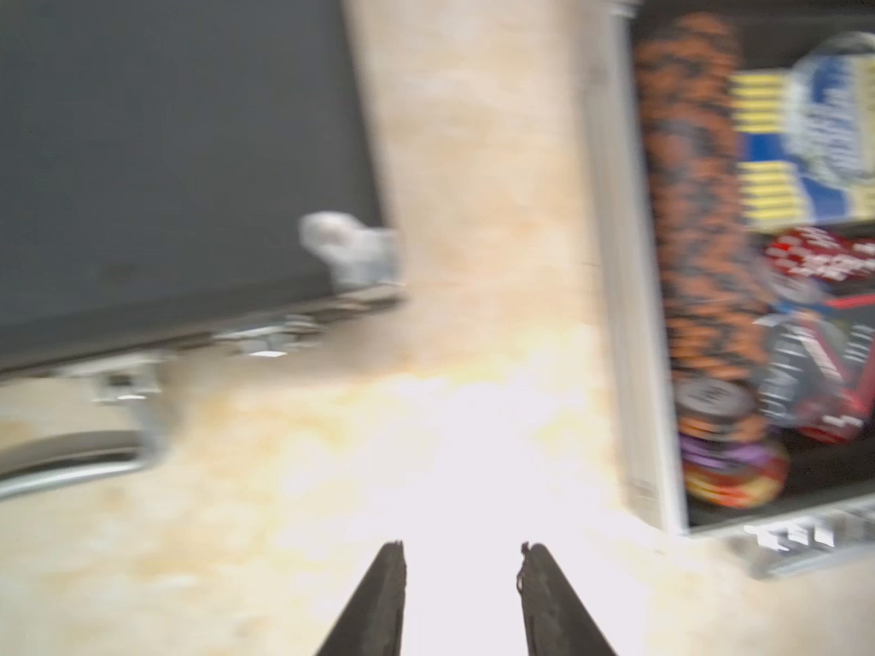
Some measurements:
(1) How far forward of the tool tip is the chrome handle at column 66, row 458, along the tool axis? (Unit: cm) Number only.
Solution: 4.3
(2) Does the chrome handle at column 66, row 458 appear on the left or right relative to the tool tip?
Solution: left
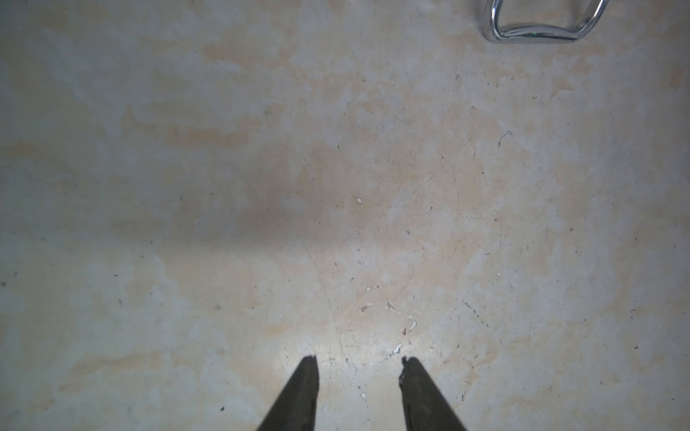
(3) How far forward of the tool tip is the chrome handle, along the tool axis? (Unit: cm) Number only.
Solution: 16.6
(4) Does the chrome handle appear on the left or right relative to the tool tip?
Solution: right
